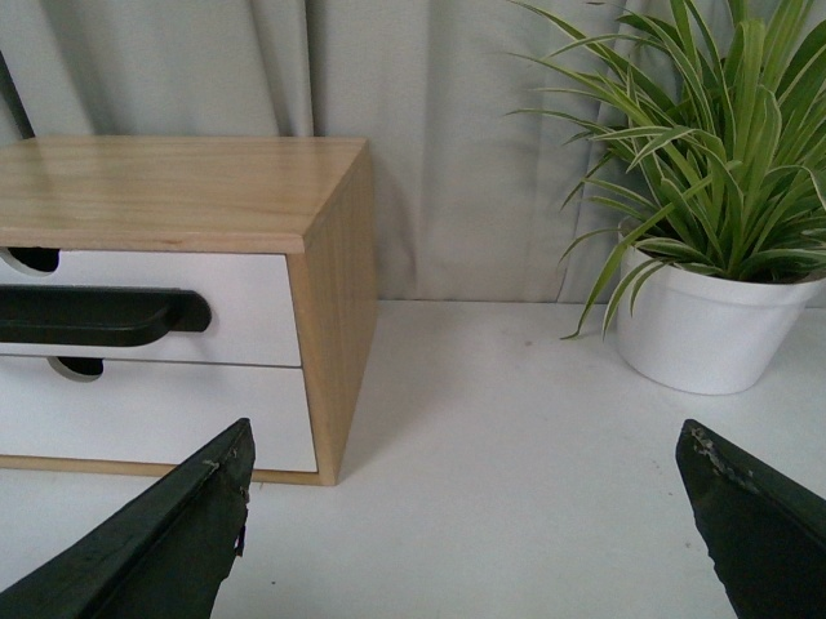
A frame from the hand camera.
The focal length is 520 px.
Input: Sideways move to line up with the round white pot located at <701, 334>, please.
Output: right by 24.8 cm
Input: What side-to-side motion aligns the claw with the drawer located at <245, 286>?
Output: left by 10.8 cm
Input: Would a 20 cm advance of the TCP along its approach vector fall short of the round white pot located at <701, 334>? Yes or no?
Output: yes
Input: How much approach distance remains between the fingertips and the drawer located at <245, 286>?
Output: 19.5 cm
